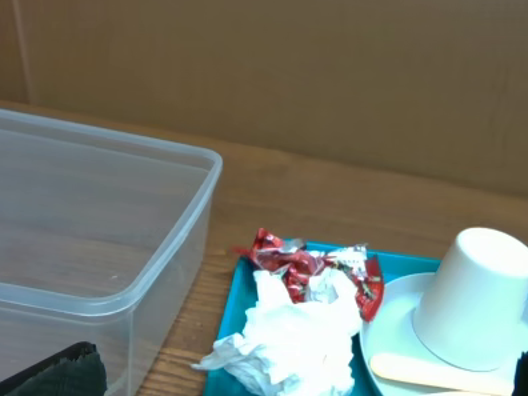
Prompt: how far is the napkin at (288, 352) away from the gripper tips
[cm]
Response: The gap is 15.7cm.

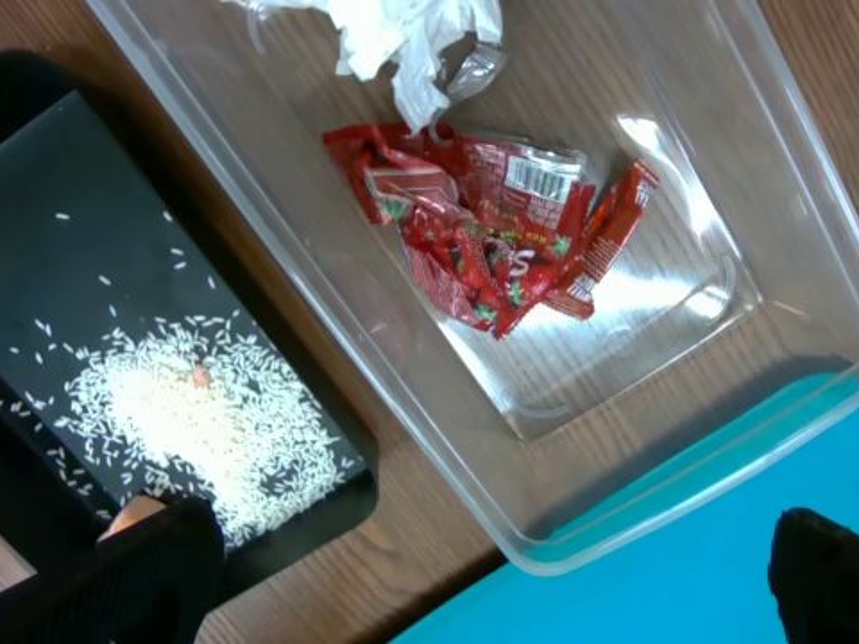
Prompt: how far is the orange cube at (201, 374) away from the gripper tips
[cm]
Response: The gap is 27.7cm.

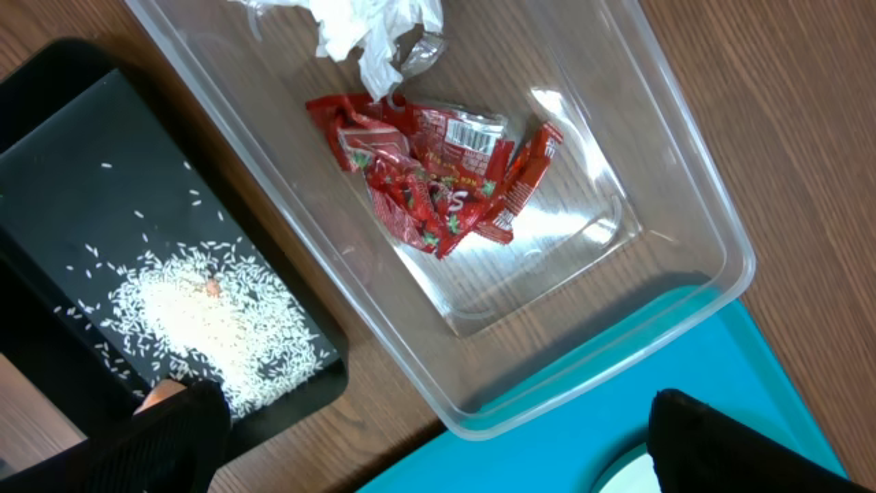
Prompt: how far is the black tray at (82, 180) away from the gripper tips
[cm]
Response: The gap is 32.7cm.

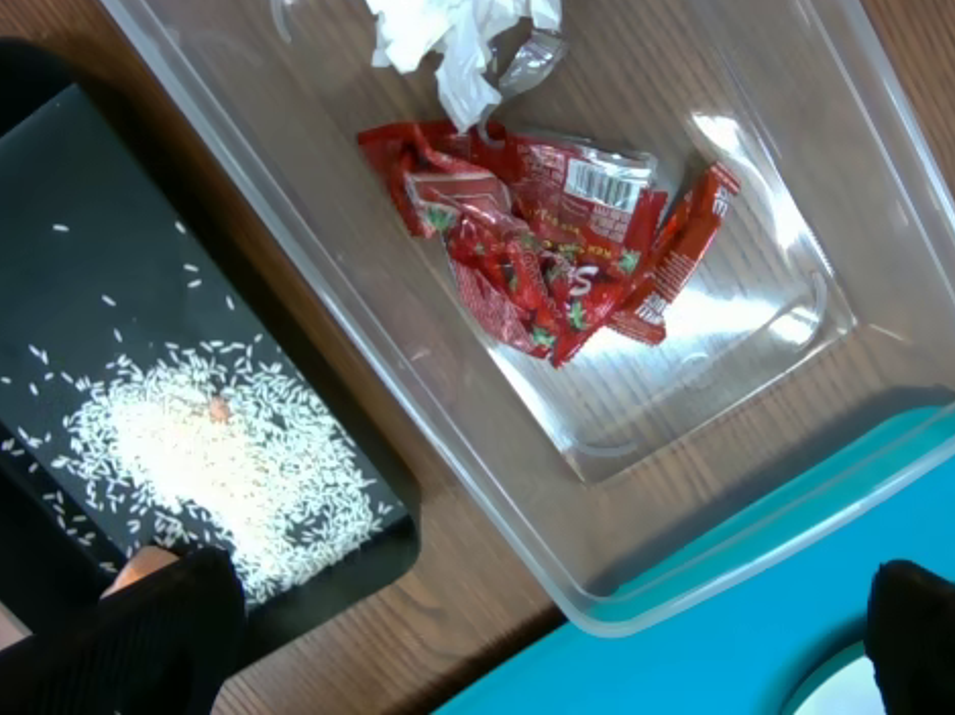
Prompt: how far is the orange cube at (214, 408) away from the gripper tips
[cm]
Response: The gap is 27.8cm.

